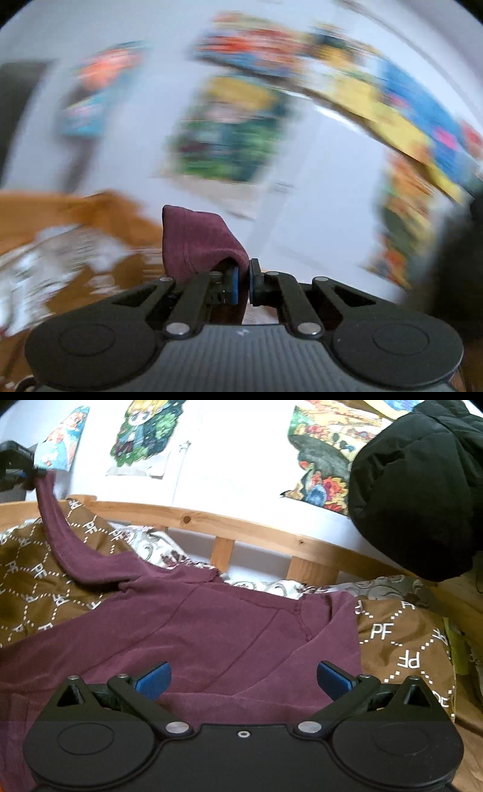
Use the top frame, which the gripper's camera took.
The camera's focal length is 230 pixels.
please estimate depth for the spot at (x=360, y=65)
21.4 inches
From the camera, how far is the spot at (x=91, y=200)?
15.2 inches
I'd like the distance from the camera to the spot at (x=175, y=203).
20.9 inches
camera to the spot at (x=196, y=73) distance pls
21.1 inches
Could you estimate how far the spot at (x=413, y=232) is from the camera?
22.0 inches
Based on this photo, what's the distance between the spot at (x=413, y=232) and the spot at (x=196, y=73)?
32.1 inches
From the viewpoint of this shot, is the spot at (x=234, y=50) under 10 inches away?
no
